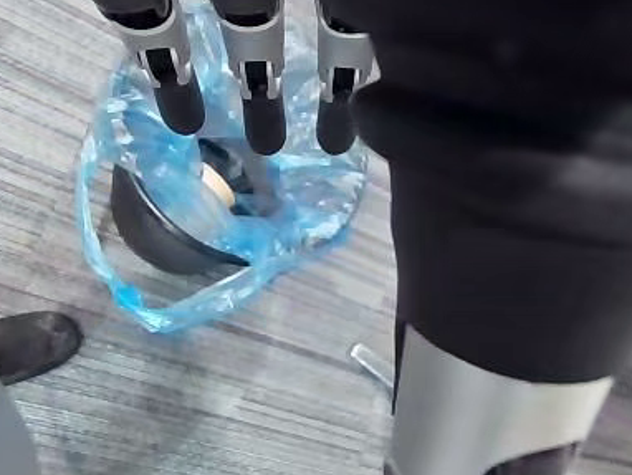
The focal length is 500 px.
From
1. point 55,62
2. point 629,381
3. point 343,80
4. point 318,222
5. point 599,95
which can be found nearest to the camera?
point 599,95

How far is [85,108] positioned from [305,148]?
29.9 centimetres

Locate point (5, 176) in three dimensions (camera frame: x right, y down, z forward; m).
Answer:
(-0.328, -0.066, 0.560)

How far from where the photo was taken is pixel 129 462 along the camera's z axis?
0.575 metres

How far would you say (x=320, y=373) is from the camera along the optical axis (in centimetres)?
67.1

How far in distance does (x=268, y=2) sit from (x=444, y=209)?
73 millimetres

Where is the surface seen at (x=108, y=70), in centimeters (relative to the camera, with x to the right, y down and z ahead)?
(-24.6, -20.0, 61.3)

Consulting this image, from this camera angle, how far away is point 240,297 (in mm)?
366

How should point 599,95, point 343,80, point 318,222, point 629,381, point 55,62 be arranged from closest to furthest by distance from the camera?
point 599,95, point 343,80, point 318,222, point 55,62, point 629,381

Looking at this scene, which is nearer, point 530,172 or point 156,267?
point 530,172

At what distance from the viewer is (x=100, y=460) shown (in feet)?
1.851

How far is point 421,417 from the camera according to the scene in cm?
7.8

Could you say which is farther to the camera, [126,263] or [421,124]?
[126,263]

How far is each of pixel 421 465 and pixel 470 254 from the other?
0.042m

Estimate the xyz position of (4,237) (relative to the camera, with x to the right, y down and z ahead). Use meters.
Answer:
(-0.324, -0.001, 0.553)

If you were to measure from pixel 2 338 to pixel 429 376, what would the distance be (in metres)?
0.537

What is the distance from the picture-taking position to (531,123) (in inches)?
1.91

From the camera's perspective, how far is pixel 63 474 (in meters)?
0.551

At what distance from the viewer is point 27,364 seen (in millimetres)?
514

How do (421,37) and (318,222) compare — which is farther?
(318,222)

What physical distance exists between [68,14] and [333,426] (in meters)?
0.602

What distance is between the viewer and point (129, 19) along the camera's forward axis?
12.0 centimetres
